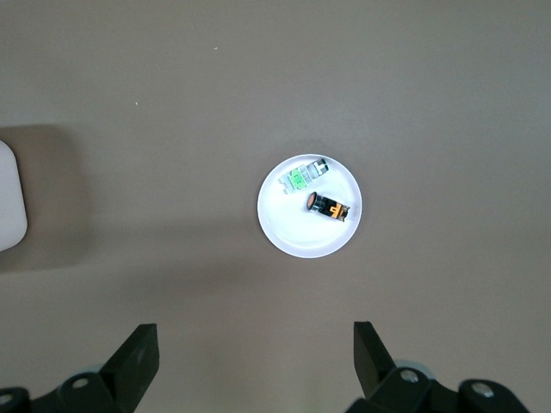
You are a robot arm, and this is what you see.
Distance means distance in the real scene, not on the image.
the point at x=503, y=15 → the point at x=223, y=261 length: 653 mm
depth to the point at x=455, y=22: 572 mm
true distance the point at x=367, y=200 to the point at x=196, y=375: 464 mm
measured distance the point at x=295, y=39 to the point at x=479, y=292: 575 mm
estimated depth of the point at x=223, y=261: 612 mm
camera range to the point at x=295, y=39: 570 mm
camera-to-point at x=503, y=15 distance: 572 mm
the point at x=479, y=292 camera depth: 627 mm
